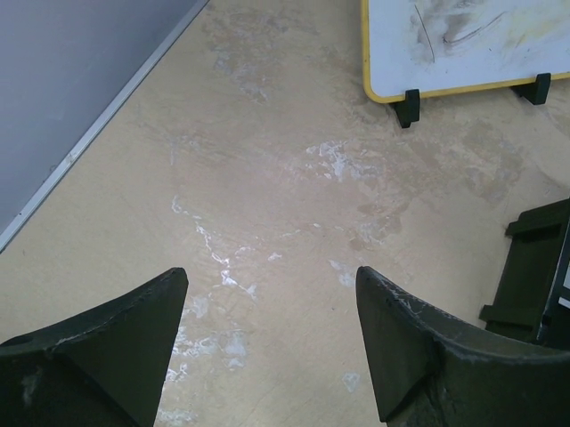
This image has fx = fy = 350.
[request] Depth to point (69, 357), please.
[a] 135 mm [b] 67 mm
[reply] [b]
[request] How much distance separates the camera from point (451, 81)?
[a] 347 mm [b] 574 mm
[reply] [a]
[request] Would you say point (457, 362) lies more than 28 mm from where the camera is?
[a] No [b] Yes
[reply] [b]
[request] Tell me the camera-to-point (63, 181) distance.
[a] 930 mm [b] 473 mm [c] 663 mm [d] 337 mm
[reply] [d]
